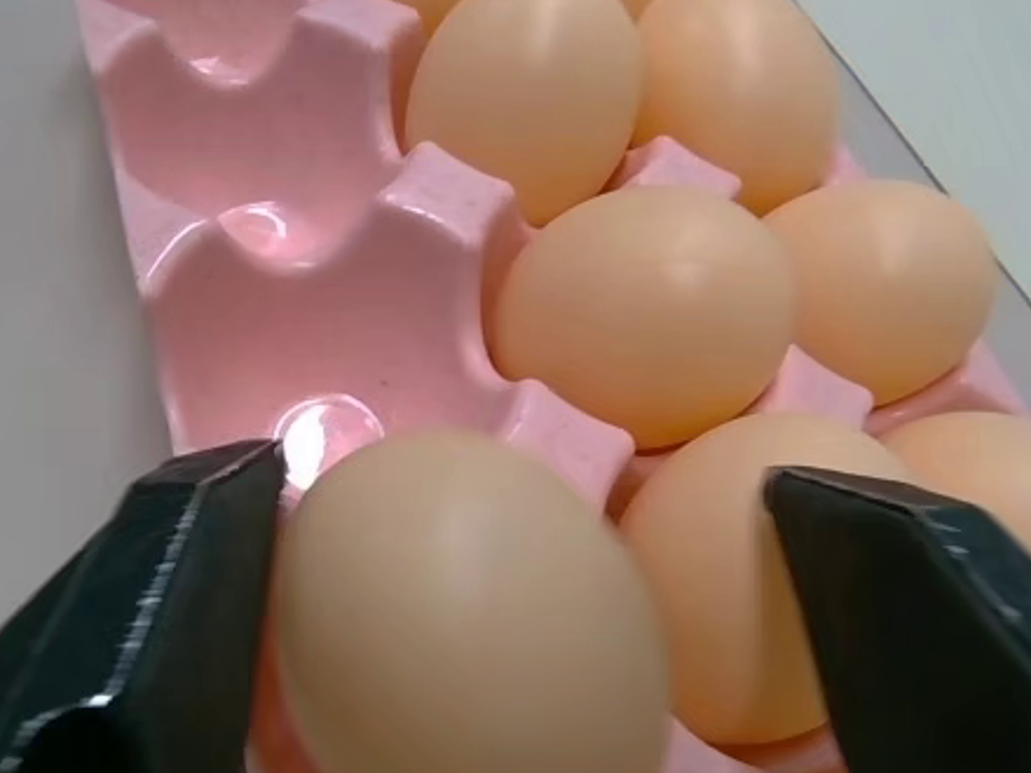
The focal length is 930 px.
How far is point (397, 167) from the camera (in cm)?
15.1
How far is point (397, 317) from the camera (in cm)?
13.4
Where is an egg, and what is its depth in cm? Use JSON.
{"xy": [528, 76], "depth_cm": 14.4}
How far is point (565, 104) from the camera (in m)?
0.14
